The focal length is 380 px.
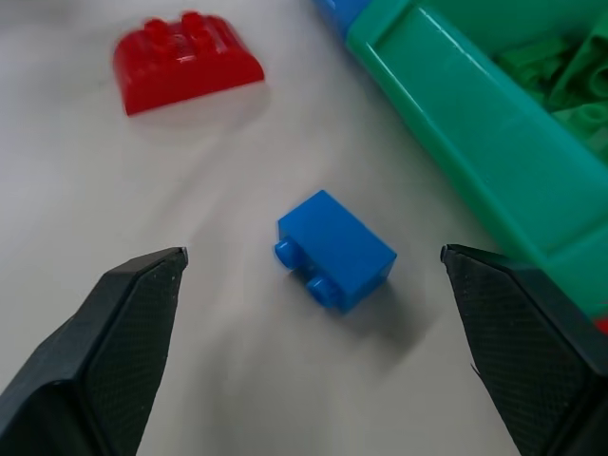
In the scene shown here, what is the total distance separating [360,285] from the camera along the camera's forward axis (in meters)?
0.104

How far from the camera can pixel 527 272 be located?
7.3 cm

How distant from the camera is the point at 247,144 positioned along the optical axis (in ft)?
0.503

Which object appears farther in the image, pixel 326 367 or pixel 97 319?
pixel 326 367

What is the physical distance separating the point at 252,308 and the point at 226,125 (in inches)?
3.29

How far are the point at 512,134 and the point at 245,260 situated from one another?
0.283 ft

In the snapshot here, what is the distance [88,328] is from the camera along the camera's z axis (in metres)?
0.061

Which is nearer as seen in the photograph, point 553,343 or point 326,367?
point 553,343

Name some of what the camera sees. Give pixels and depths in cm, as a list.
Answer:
- small blue block [334, 249]: 11.0 cm

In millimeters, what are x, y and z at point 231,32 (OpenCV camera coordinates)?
(-31, -89, 171)

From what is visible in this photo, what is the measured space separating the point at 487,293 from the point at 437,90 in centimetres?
6.6

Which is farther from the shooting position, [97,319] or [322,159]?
[322,159]

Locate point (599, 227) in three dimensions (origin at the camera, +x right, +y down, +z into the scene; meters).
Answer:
(0.068, 0.000, 0.083)

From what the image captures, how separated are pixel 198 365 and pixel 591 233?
10.4 centimetres

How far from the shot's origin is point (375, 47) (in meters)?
0.133

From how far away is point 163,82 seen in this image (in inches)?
6.19

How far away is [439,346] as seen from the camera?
106mm

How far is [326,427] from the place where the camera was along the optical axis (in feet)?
0.318
